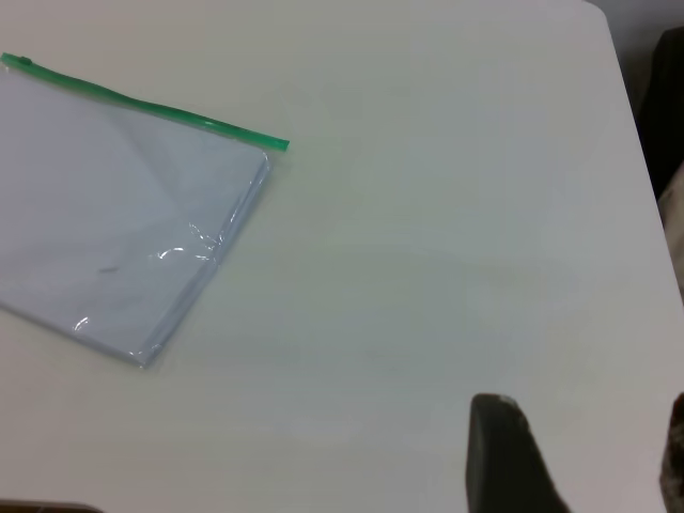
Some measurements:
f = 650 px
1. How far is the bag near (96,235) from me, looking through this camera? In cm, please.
The distance from the camera to the bag near (96,235) is 55.3 cm.
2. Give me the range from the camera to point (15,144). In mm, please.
From the lens, point (15,144) is about 601 mm away.
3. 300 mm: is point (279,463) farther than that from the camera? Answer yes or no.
Yes
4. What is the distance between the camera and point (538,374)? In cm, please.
The range from the camera to point (538,374) is 50.3 cm.
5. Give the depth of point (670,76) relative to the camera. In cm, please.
From where the picture was taken, point (670,76) is about 100.0 cm away.
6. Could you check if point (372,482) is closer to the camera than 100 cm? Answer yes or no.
Yes
